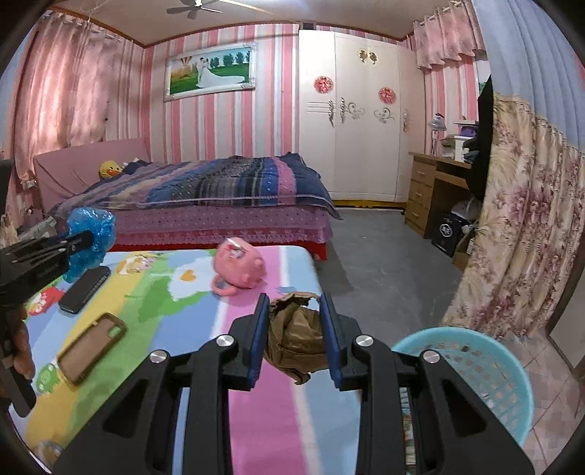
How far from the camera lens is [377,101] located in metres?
2.09

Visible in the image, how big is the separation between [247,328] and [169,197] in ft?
4.00

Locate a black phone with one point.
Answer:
[85, 288]

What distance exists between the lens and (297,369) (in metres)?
0.12

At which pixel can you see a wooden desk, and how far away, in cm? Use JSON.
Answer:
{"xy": [434, 190], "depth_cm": 160.7}

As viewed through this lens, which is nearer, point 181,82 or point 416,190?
point 416,190

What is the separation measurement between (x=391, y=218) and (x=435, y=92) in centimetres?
170.7

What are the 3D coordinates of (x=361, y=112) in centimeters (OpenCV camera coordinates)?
(76.2, -142.4, 214.7)

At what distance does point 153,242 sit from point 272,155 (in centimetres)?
216.0

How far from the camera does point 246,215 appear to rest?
1.11 m

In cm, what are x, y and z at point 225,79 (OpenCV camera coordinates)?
(-91.5, -215.5, 236.5)

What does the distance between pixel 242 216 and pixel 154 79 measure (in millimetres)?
3069

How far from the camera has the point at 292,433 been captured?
0.16 meters

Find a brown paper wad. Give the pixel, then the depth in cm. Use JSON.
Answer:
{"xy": [295, 335], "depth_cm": 11.9}

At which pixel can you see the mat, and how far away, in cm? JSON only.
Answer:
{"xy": [256, 402], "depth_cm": 19.7}

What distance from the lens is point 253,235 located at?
1152 millimetres

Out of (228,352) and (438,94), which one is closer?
(228,352)

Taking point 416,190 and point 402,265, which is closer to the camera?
point 402,265

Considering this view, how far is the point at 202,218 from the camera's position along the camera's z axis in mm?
1103

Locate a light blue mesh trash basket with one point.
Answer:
[475,362]

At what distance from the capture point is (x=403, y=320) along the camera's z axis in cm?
93.3

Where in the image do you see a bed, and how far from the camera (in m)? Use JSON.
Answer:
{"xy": [204, 204], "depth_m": 1.076}

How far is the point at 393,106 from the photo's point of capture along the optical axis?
2.11 meters
